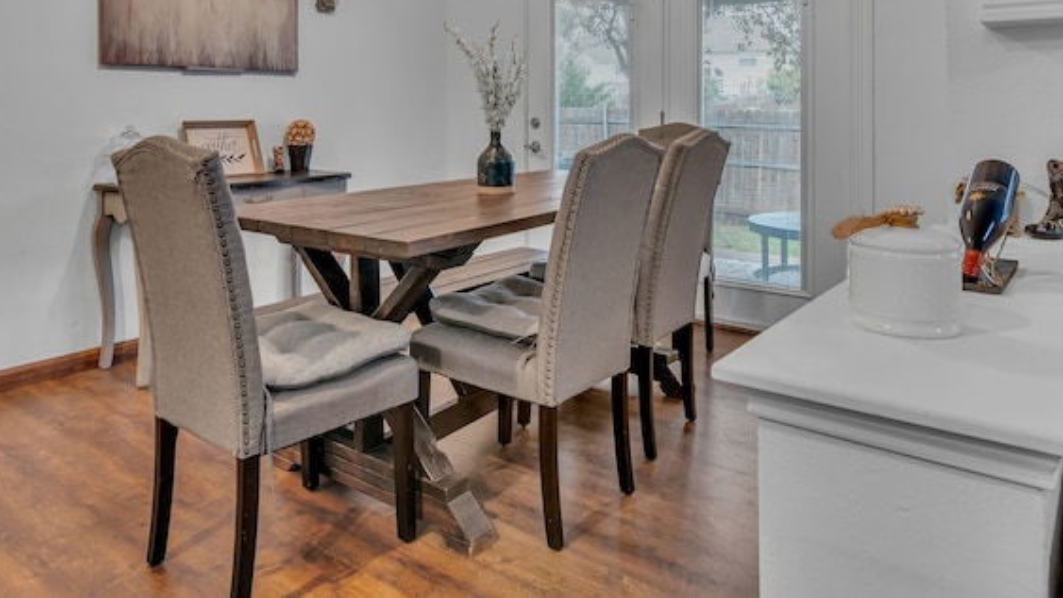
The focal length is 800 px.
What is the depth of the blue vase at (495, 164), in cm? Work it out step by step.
Edge pixels: (495, 129), (495, 192)
Real size ≈ 22.1 cm
Size in pixels = 192 - 129 = 63 px
Depth = focal length × real size / size in pixels = 800 × 22.1 / 63 = 280.6 cm
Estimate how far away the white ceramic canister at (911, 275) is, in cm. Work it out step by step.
Edge pixels: (846, 282), (962, 282)
Real size ≈ 12.9 cm
Size in pixels = 962 - 846 = 116 px
Depth = focal length × real size / size in pixels = 800 × 12.9 / 116 = 89.0 cm
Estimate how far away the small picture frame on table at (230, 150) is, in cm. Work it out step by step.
Edge pixels: (181, 138), (259, 138)
Real size ≈ 37.4 cm
Size in pixels = 259 - 181 = 78 px
Depth = focal length × real size / size in pixels = 800 × 37.4 / 78 = 383.6 cm
